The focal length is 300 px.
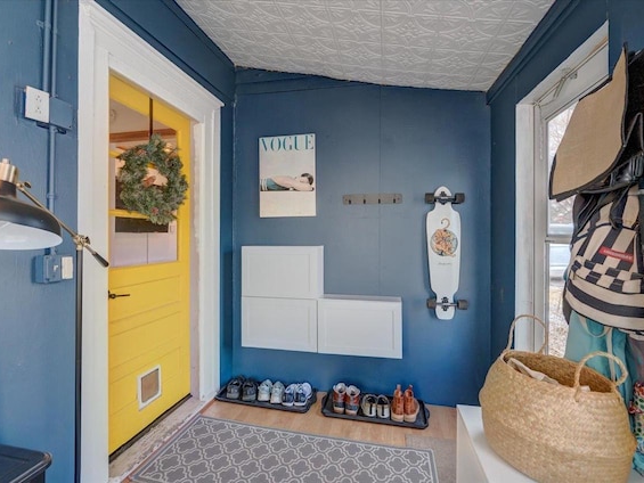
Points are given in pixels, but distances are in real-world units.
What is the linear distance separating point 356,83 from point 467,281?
1.70 meters

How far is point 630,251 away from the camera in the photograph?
2.65 ft

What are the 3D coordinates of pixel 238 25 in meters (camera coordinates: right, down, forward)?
(-0.52, -1.35, 1.90)

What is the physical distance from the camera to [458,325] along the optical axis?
2.20 m

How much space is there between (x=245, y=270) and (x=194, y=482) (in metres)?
1.27

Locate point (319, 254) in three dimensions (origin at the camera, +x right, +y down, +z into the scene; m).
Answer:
(-0.01, 0.10, 2.28)

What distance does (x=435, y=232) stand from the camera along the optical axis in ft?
7.18

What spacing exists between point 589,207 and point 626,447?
67cm

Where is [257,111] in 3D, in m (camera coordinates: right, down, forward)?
(-0.53, -1.07, 2.50)

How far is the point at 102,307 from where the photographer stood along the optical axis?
56.0 inches

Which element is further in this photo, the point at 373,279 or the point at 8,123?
the point at 373,279

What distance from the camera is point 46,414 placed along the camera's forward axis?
3.98 feet

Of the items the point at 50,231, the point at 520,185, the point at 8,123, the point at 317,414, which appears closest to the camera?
the point at 50,231

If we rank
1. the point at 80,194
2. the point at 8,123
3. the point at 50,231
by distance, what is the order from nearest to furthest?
the point at 50,231 → the point at 8,123 → the point at 80,194

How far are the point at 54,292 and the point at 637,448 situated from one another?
201 cm

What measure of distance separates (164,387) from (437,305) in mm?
1944

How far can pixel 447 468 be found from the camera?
1.63m

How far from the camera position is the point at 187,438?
1836mm

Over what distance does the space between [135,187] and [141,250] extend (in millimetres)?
390

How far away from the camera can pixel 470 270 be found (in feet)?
7.19

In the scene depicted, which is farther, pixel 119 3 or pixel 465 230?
pixel 465 230

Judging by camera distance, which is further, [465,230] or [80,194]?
[465,230]

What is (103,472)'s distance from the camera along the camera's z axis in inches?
56.3
